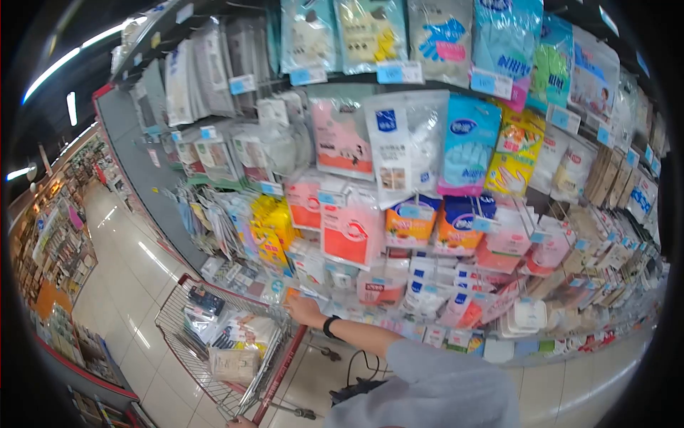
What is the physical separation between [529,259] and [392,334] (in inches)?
24.76

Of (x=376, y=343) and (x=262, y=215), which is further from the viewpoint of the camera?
(x=262, y=215)

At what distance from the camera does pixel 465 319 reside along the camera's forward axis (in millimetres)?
764

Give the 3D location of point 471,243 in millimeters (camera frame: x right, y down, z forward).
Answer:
(462, 125, 678)

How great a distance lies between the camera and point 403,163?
1.754 feet

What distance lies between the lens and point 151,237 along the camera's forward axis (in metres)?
2.259

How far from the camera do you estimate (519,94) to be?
0.927 feet

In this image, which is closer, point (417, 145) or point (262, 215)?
point (417, 145)

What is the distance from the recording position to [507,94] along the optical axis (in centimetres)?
26.6

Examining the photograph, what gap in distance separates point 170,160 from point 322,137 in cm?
137.4

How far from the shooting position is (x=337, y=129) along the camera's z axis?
1.963 feet

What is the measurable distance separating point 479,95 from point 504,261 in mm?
602

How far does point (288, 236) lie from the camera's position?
102.9 cm

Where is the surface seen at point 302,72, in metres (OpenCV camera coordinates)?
(-0.082, -0.282, 0.386)

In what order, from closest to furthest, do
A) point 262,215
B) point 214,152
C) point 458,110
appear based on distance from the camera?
point 458,110 → point 214,152 → point 262,215

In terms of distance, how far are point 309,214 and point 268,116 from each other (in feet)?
2.140

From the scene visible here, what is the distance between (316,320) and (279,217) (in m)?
0.521

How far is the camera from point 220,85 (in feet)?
1.574

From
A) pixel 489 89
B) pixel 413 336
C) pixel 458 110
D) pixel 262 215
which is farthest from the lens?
pixel 413 336

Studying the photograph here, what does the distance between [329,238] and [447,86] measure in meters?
0.824

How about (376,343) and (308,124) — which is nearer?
(376,343)

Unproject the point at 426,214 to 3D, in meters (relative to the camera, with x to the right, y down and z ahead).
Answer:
(0.207, 0.015, 0.507)

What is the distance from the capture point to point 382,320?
4.209ft
